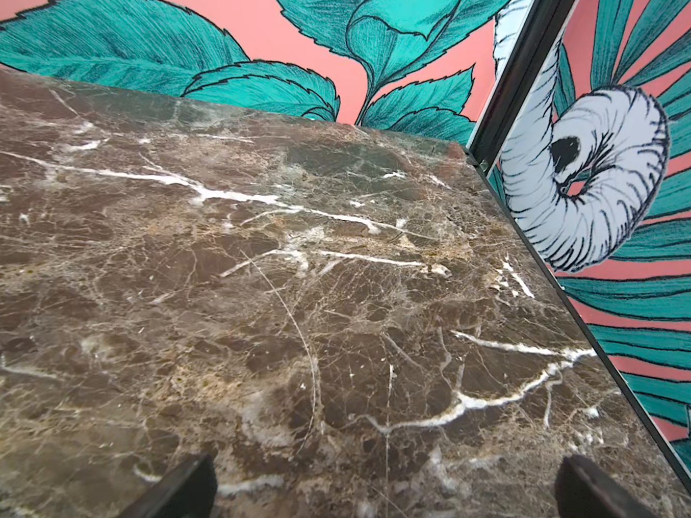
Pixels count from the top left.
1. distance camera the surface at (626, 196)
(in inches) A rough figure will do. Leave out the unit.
12
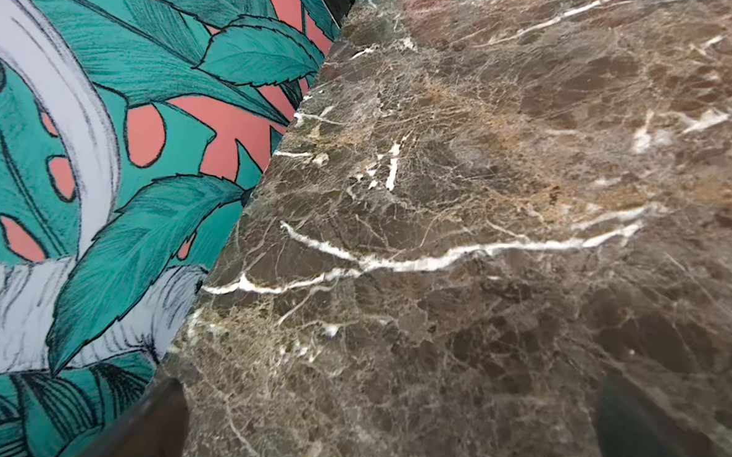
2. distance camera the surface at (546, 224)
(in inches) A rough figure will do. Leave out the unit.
8
